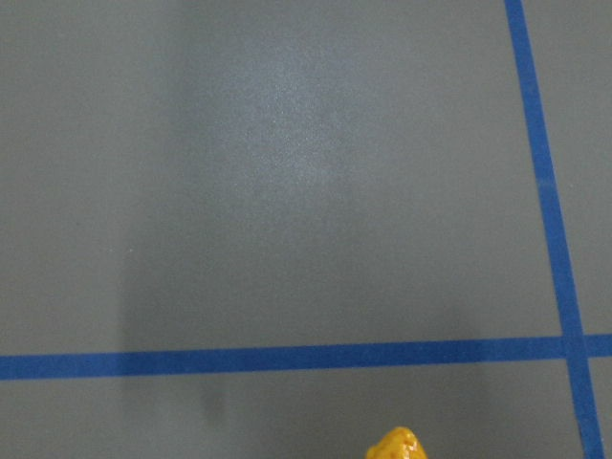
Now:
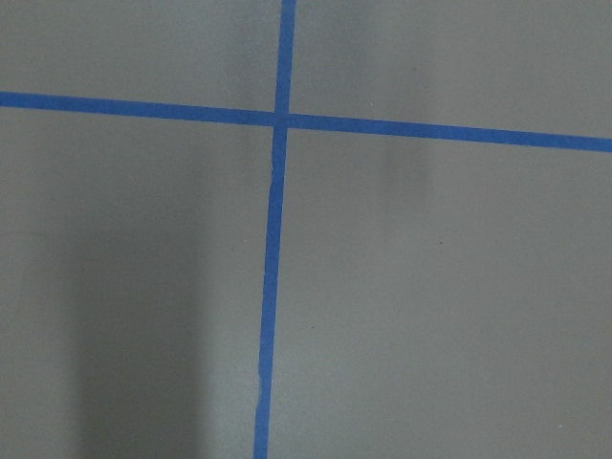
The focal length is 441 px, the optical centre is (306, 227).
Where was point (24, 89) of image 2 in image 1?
[187, 345]
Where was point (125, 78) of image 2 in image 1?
[336, 311]
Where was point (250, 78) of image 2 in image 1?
[514, 289]
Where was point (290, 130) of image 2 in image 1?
[590, 359]
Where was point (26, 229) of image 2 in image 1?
out of view
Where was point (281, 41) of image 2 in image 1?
[546, 231]
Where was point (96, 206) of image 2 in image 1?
out of view
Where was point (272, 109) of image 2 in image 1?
[559, 331]
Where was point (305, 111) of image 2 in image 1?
[603, 328]
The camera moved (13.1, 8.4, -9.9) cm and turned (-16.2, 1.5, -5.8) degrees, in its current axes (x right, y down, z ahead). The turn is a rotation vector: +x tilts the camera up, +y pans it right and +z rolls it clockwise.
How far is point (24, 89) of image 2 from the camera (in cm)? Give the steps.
Same point in image 1: (187, 345)
Lens distortion: small
With the camera's turn undone = (187, 345) rotated by (16.2, -1.5, 5.8) degrees = (173, 205)
Parallax in x = 173 − 24 = 149 px
Pixels from centre = 173 − 306 = -133 px
Depth = (focal length × move right − pixels from centre × move ahead) ÷ parallax = (441 × 13.1 − (-133) × (-9.9)) ÷ 149 = (5777.1 − 1316.7) ÷ 149 = 4460.4 ÷ 149 = 29.9 cm
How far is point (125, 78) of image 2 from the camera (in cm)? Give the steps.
Same point in image 1: (336, 311)
Lens distortion: small
With the camera's turn undone = (336, 311) rotated by (16.2, -1.5, 5.8) degrees = (322, 187)
Parallax in x = 322 − 125 = 197 px
Pixels from centre = 322 − 306 = 16 px
Depth = (focal length × move right − pixels from centre × move ahead) ÷ parallax = (441 × 13.1 − 16 × (-9.9)) ÷ 197 = (5777.1 − (-158.4)) ÷ 197 = 5935.5 ÷ 197 = 30.1 cm
